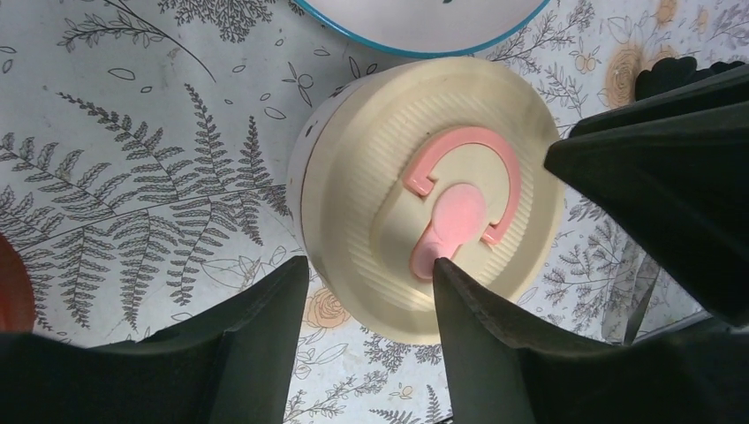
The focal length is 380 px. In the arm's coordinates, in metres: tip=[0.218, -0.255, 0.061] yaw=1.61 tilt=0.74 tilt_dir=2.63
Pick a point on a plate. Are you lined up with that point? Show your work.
Plate: at (417, 28)
Where the gripper would land if lowered straight down: (370, 263)
Offset right in the image ≈ 0.042 m
Offset up in the image ≈ 0.096 m
Image right, in the arm's axes = (cos(yaw), sin(yaw)) = (cos(1.61), sin(1.61)) = (-0.039, 0.999)
Image up, in the arm's axes = (-sin(yaw), cos(yaw)) = (-0.999, -0.039)
Move = offset right × image right + offset up × image up = 0.042 × (-0.039, 0.999) + 0.096 × (-0.999, -0.039) = (-0.098, 0.038) m
New position = tip + move = (0.218, -0.255) + (-0.098, 0.038) = (0.120, -0.217) m
Length of the move = √((-0.098)² + 0.038²) = 0.105 m
Lined up (within 0.02 m)? 0.105 ≥ 0.02, so no
